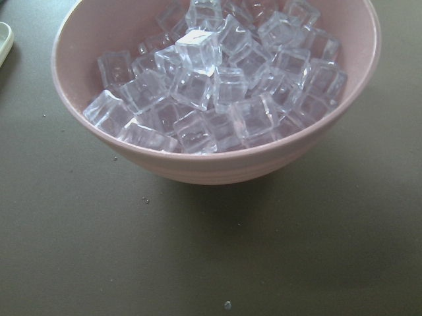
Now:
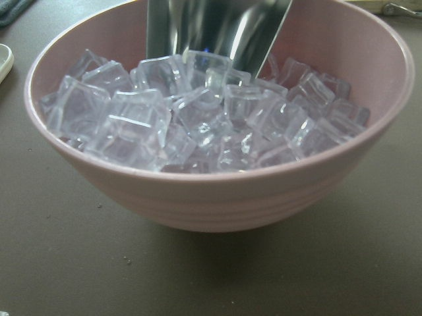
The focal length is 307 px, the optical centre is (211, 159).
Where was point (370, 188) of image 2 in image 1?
[351, 124]
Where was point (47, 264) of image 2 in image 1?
[76, 210]
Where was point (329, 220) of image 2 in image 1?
[316, 153]
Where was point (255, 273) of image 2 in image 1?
[256, 200]
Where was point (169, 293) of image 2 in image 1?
[185, 222]
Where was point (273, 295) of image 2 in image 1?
[273, 216]
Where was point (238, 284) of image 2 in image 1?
[242, 210]
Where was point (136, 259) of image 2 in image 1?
[154, 198]
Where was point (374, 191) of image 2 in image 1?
[354, 127]
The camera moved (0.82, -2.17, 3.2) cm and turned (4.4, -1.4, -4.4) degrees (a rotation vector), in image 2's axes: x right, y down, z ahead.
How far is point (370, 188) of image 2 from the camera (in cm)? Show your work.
In image 1: (351, 124)
Lens distortion: small
Corrected for the turn = (351, 124) rotated by (-4.4, 1.4, 4.4) degrees = (361, 159)
Disparity in y = 159 - 188 = -29 px
Pixels from centre = 159 - 159 = 0 px
Depth = (focal length * move down - pixels from centre * move ahead) / disparity = (307 * (-2.17) - 0 * 3.2) / (-29) = (-666.19 - 0) / (-29) = -666.19 / (-29) = 23.0 cm
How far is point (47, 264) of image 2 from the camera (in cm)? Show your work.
In image 1: (76, 210)
Lens distortion: small
Corrected for the turn = (76, 210) rotated by (-4.4, 1.4, 4.4) degrees = (79, 224)
Disparity in y = 224 - 264 = -40 px
Pixels from centre = 224 - 159 = 65 px
Depth = (focal length * move down - pixels from centre * move ahead) / disparity = (307 * (-2.17) - 65 * 3.2) / (-40) = (-666.19 - 208) / (-40) = -874.19 / (-40) = 21.9 cm
